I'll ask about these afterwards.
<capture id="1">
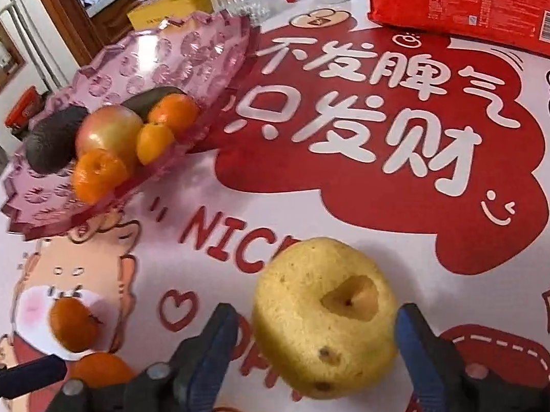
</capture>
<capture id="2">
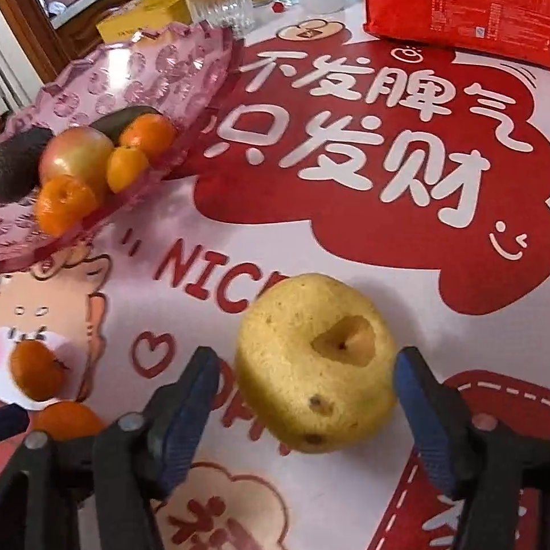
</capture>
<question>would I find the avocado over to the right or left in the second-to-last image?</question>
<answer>Left.</answer>
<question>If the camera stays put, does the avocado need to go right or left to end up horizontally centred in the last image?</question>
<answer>Right.</answer>
